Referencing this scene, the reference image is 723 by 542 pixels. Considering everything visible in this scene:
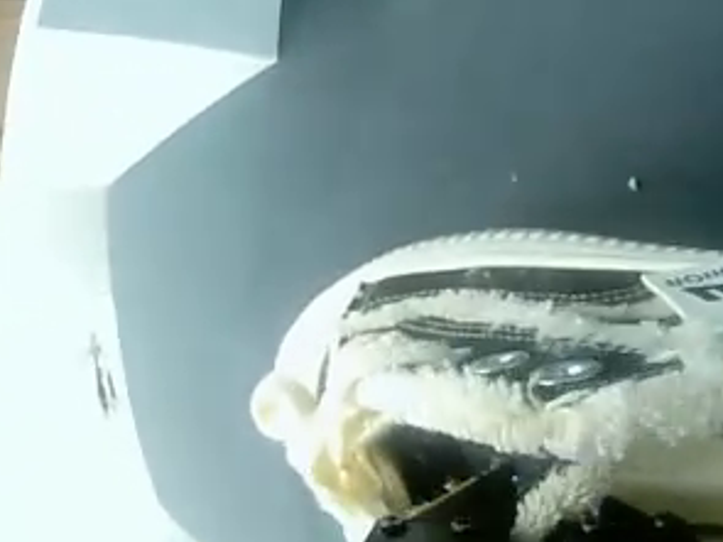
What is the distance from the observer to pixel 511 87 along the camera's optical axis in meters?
0.17

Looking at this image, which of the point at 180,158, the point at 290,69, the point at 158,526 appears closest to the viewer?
the point at 290,69

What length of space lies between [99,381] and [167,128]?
1104 millimetres

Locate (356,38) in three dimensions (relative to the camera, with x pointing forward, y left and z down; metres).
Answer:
(0.228, 0.008, -0.108)

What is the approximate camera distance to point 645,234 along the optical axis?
5.45 inches

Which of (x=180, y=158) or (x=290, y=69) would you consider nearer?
(x=290, y=69)

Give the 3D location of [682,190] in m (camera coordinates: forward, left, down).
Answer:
(0.129, -0.092, -0.025)

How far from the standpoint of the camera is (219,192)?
0.33 meters

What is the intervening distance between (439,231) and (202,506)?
0.40 meters

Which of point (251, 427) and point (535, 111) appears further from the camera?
point (251, 427)

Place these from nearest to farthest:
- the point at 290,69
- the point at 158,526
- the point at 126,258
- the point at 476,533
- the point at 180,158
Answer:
the point at 476,533
the point at 290,69
the point at 180,158
the point at 126,258
the point at 158,526

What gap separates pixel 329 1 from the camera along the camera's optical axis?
24.2 cm

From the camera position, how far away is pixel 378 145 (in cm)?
22.0

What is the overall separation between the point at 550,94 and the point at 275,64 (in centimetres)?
17.4

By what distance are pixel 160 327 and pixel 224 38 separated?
272 mm

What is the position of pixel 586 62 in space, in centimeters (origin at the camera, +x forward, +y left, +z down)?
(14.8, -7.0, -6.9)

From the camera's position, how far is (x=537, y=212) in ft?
0.55

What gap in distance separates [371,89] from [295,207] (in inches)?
2.96

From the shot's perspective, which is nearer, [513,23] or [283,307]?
[513,23]

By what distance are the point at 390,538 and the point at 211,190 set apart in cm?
29.3

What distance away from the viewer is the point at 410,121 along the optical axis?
20.6 centimetres

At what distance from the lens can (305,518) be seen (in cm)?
30.5

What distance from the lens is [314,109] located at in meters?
0.25
